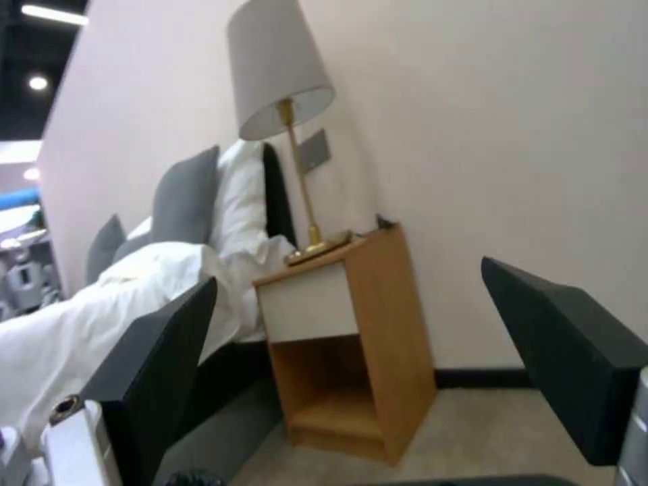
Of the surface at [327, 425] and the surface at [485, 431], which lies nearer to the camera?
the surface at [485, 431]
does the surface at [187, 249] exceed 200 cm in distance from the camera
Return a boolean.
false
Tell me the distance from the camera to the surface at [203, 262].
around 86.9 cm
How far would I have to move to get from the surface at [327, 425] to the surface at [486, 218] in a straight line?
around 64.3 cm
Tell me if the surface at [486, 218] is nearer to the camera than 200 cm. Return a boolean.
true
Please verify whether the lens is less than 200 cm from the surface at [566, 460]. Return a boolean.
true
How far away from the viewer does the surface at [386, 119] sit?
around 105.7 cm
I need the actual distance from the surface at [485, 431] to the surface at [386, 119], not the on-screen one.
around 71.9 cm
